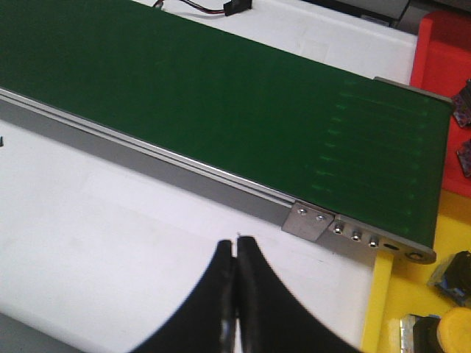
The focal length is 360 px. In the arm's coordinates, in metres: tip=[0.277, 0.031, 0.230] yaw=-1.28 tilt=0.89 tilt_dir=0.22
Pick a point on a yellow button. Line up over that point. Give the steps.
Yellow button: at (453, 331)
Where the gripper would land: (223, 337)
Gap right in the image ≈ 0.153 m
Gap up in the image ≈ -0.005 m
Image right, in the arm's axes = (cos(yaw), sin(yaw)) = (cos(-1.28), sin(-1.28)) = (0.287, -0.958)
Image up, in the arm's axes = (-sin(yaw), cos(yaw)) = (0.958, 0.287)
Move = gap right × image right + gap up × image up = 0.153 × (0.287, -0.958) + (-0.005) × (0.958, 0.287) = (0.039, -0.148) m
Target = tip + move = (0.277, 0.031) + (0.039, -0.148) = (0.316, -0.117) m
Distance to move = √(0.039² + (-0.148)²) = 0.153 m
Lined up already (within 0.02 m)? 0.153 ≥ 0.02, so no
